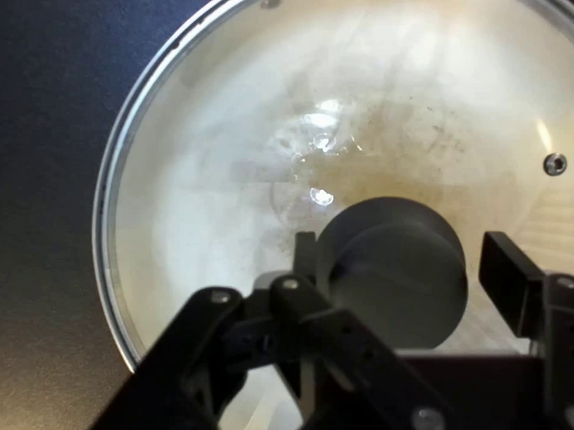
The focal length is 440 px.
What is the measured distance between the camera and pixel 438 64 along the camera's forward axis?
8.89 inches

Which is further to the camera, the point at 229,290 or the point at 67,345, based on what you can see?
the point at 67,345

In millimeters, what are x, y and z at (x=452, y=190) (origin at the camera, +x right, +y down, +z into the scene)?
(95, -14, 244)

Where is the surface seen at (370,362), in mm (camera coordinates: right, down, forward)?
(16, 29, 85)

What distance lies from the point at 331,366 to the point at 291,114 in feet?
0.589

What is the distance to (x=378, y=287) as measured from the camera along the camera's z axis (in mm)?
162

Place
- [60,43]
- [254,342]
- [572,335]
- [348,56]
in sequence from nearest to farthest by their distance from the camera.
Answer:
1. [572,335]
2. [254,342]
3. [348,56]
4. [60,43]

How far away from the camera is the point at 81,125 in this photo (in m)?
0.277

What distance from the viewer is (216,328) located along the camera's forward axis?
0.105 meters

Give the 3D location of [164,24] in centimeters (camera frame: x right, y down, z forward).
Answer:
(-7.1, -11.1, 26.2)

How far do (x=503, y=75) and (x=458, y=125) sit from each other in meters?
0.033

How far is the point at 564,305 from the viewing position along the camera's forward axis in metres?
0.109

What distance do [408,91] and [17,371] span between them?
1.019 ft

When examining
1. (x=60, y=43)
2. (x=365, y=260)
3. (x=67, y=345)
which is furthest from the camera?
(x=67, y=345)

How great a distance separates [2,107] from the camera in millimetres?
279

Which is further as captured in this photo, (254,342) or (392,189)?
(392,189)

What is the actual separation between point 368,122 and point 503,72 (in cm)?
7.3

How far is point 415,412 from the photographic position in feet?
0.228

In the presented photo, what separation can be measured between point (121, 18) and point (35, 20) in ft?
0.163

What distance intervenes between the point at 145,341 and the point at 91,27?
0.183 m

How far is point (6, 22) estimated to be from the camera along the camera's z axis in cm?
26.9

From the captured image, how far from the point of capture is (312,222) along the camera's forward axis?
0.253 meters

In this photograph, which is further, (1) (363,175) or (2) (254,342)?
(1) (363,175)
